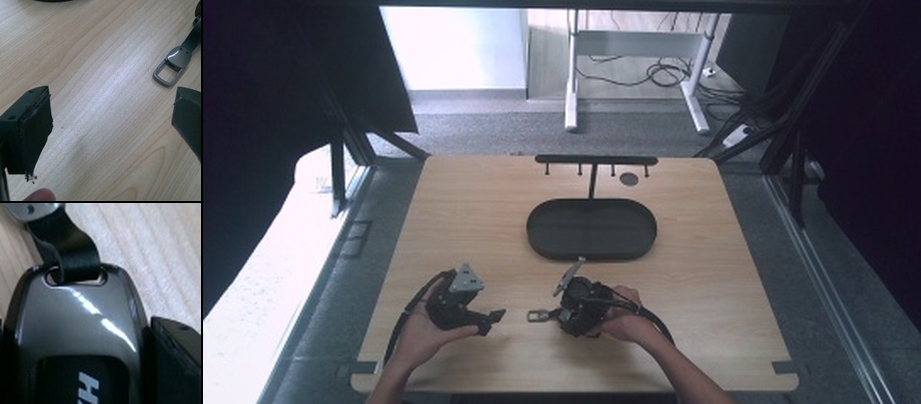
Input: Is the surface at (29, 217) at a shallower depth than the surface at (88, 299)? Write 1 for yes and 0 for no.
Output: 0
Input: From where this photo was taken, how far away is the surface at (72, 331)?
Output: 8.2 cm
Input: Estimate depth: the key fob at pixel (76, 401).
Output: 8.3 cm
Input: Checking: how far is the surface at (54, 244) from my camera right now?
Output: 8.5 cm
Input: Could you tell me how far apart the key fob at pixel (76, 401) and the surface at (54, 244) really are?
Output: 3.7 cm
